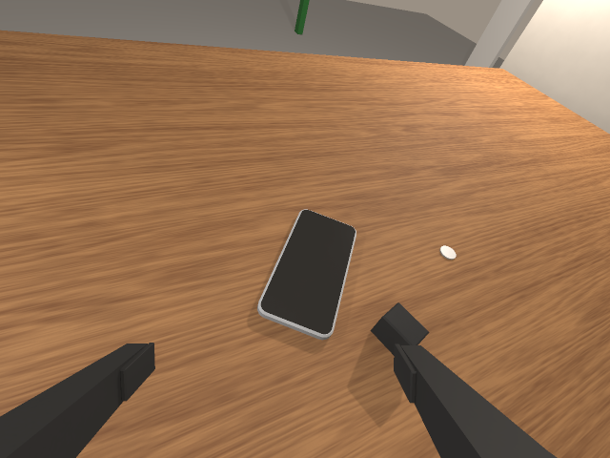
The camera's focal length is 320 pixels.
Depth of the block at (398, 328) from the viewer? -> 26 centimetres
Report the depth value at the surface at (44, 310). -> 24 centimetres
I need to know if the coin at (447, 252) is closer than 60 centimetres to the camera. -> yes
